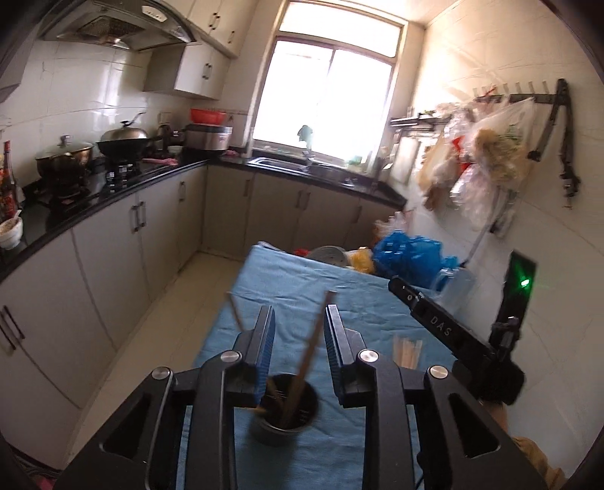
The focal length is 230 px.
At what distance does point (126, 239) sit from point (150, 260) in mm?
267

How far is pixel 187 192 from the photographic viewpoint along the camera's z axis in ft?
4.28

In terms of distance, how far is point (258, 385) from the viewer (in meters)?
0.07

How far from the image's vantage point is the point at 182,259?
1.51 m

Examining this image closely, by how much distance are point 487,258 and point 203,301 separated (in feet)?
4.99

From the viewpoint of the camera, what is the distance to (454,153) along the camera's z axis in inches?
31.79

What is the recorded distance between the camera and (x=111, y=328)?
0.78m

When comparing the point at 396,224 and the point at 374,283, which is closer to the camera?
the point at 374,283

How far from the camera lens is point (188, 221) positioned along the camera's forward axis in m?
1.44

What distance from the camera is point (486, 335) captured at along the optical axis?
574 mm

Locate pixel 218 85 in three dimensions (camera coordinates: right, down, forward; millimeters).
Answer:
(-707, -1454, 1545)

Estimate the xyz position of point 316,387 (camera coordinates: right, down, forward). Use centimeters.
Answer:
(2.9, 23.2, 35.0)

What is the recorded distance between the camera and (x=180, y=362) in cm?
96.3

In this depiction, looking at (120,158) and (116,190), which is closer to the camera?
(116,190)

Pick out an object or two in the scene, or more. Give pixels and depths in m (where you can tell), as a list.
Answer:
- cup (285,415): 0.240 m
- chopsticks (308,354)
- counter (94,192)
- cabinets (113,241): 0.731 m
- cloth (302,290): 0.578 m

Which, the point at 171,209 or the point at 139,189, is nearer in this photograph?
the point at 139,189

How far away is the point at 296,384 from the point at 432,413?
23.1 cm

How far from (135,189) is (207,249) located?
3.458 ft
